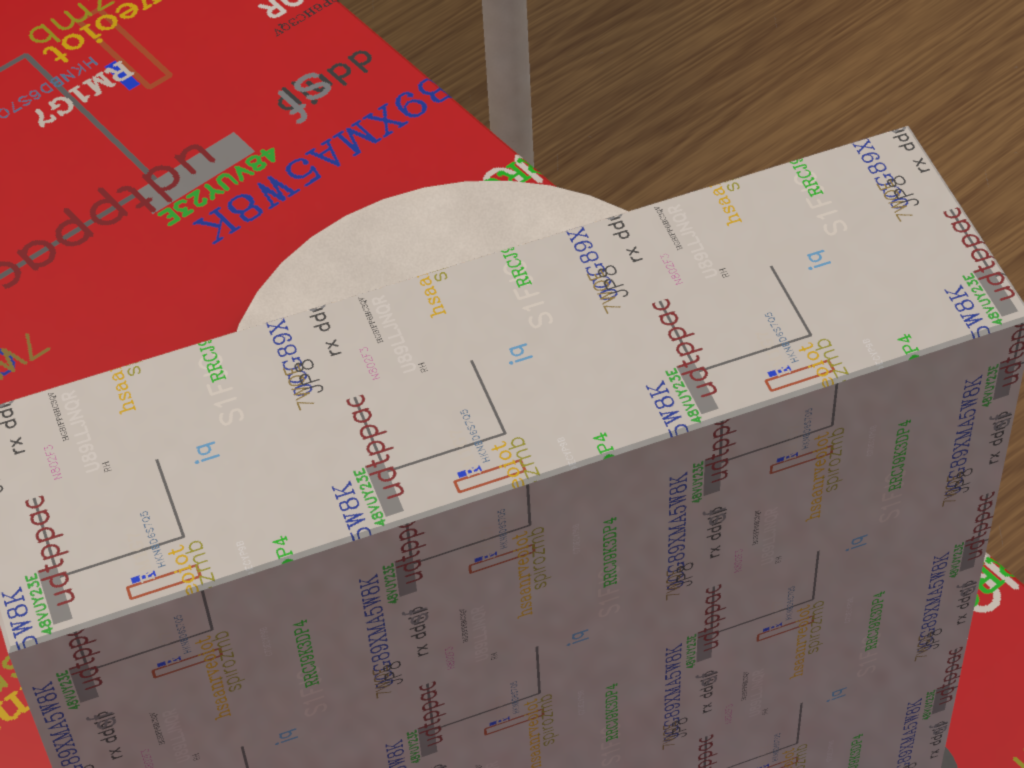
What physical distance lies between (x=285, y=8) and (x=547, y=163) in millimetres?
828

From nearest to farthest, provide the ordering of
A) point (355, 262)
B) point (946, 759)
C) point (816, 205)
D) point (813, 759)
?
point (816, 205)
point (813, 759)
point (946, 759)
point (355, 262)

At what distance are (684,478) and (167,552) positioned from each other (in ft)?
0.332

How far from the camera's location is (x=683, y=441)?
1.537ft

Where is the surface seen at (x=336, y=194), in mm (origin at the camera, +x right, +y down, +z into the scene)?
(-67, -72, 932)

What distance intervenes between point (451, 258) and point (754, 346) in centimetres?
42.7

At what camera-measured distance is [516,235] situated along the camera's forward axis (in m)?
0.898

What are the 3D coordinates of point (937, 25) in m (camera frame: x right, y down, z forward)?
(0.327, -0.275, 1.885)

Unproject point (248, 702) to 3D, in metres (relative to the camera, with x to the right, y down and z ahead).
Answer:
(-0.052, 0.063, 0.483)

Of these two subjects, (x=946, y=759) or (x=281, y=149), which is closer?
(x=946, y=759)

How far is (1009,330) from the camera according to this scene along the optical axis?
48.0 cm

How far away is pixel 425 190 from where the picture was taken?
0.903m

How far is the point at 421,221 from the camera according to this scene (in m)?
0.900

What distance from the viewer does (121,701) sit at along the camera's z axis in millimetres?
467

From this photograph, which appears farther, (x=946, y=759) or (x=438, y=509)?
(x=946, y=759)

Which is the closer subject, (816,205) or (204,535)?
(204,535)

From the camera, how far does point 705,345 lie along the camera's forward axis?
47.8 cm

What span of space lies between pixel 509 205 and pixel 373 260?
0.054 meters

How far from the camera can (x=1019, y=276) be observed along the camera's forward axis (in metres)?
1.731

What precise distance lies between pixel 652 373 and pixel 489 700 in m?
0.087

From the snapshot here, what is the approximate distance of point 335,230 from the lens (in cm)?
89.3

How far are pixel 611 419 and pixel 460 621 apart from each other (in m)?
0.054

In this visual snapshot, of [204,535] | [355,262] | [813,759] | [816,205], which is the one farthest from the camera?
[355,262]
